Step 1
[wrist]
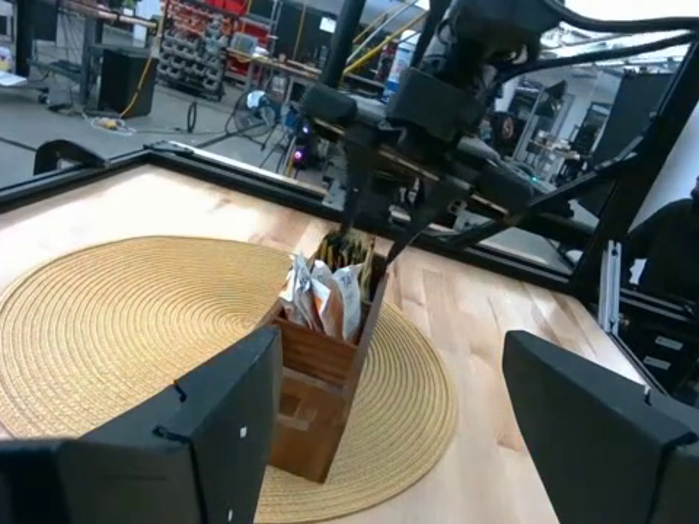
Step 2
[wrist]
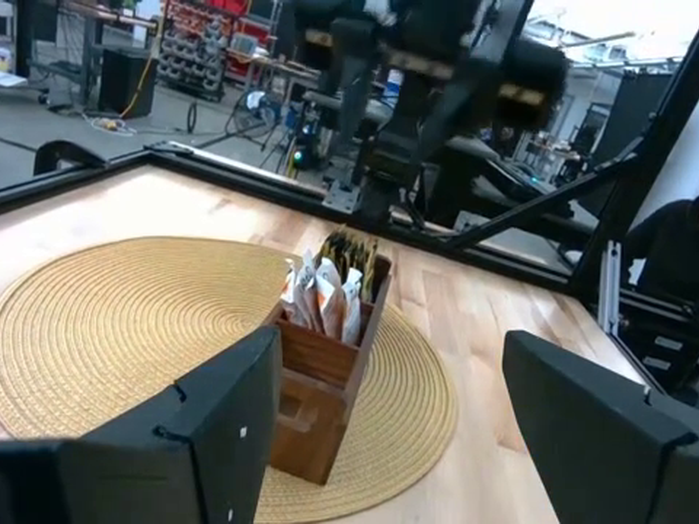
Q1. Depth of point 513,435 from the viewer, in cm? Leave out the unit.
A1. 39.3

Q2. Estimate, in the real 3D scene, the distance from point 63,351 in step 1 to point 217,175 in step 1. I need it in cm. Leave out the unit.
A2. 48.7

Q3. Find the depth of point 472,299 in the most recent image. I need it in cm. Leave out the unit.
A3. 64.8

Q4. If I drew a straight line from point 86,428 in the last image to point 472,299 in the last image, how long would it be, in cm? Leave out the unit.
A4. 50.3

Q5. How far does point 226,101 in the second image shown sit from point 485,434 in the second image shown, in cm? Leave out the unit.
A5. 447.8

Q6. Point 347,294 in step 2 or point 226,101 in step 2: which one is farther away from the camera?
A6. point 226,101 in step 2

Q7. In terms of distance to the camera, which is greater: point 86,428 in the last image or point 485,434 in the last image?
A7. point 485,434 in the last image

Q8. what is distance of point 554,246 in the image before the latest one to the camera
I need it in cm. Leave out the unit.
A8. 101.1

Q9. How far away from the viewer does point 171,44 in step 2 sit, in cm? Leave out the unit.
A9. 415.6

